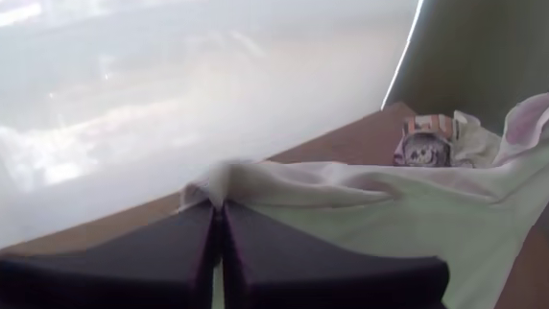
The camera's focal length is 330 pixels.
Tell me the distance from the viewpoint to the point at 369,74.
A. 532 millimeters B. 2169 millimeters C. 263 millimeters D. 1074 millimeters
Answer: D
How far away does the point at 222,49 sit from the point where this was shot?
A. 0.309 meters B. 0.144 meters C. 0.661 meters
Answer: C
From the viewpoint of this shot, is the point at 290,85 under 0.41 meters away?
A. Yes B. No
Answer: B
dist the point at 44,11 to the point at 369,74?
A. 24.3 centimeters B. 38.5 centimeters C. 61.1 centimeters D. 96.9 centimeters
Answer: D
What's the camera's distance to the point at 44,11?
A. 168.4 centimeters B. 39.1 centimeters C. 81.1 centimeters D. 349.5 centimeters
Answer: B
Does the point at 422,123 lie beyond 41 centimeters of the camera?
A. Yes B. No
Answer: A
